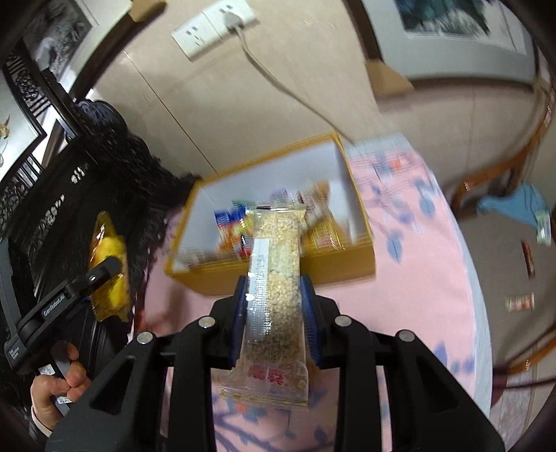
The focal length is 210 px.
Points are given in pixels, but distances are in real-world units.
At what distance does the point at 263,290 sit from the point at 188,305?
0.376 meters

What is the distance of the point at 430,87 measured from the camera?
32.8 centimetres

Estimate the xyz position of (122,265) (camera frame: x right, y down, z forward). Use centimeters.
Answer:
(-15.6, 3.8, 17.4)

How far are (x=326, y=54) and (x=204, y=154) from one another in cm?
41.2

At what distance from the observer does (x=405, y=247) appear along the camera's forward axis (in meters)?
0.299

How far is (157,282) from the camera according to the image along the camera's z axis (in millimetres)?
497

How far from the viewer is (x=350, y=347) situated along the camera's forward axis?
61 mm

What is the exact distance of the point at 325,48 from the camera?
31.5cm

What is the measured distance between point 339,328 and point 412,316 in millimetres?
253

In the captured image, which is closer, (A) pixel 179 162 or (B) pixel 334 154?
(B) pixel 334 154

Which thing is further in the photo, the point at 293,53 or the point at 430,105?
the point at 430,105

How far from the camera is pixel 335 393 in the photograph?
22.1 centimetres

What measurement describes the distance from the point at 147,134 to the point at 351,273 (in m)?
0.611

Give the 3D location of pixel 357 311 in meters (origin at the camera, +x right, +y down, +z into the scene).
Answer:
(0.120, 0.123, 0.282)

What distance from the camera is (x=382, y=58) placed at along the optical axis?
11.07 inches

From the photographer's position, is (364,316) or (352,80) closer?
(364,316)

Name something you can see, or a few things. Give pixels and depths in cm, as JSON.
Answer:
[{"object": "worktop", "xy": [434, 278], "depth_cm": 24.9}, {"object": "shallow yellow cardboard box", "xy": [338, 264], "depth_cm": 25.6}]

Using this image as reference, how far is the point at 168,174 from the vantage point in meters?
0.510
